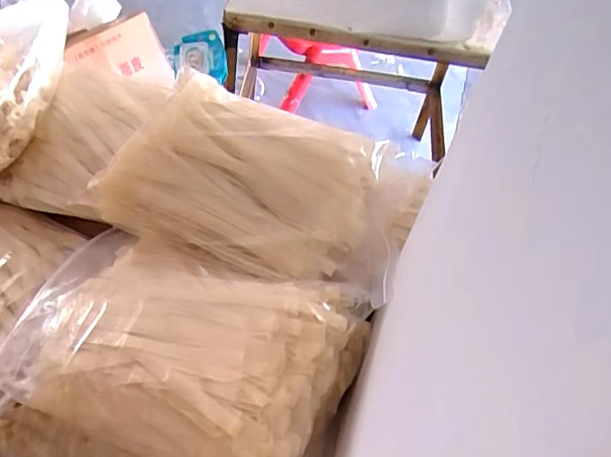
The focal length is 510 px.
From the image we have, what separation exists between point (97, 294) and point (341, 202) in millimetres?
355

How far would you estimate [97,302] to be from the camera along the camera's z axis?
675mm

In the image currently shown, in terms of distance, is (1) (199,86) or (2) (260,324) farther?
(1) (199,86)

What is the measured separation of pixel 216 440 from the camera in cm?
54.8

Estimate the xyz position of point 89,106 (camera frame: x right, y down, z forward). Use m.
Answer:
(-0.364, -0.205, 0.832)

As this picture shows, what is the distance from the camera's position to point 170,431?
577 millimetres

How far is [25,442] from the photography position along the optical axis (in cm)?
88.2

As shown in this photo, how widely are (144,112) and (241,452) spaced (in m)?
0.54

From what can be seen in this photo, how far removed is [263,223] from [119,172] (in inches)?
8.27

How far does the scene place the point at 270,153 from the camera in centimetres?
70.1

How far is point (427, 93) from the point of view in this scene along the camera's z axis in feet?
4.87

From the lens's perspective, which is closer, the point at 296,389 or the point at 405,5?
the point at 296,389

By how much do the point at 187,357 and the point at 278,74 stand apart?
1124 millimetres

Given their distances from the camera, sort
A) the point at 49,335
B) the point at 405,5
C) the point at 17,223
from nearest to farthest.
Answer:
the point at 49,335 < the point at 17,223 < the point at 405,5

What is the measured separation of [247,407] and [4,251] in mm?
536

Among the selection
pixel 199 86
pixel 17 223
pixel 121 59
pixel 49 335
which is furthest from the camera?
pixel 121 59

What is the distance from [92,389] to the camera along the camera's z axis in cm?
61.2

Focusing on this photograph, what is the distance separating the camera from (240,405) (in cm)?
55.8

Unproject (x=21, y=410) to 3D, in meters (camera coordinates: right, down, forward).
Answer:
(-0.449, 0.287, 0.802)

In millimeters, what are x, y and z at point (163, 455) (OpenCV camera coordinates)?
(-160, 254, 585)

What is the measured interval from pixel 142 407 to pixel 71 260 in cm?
32.2

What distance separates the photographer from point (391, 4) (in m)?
1.05

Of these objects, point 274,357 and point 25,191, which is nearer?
point 274,357
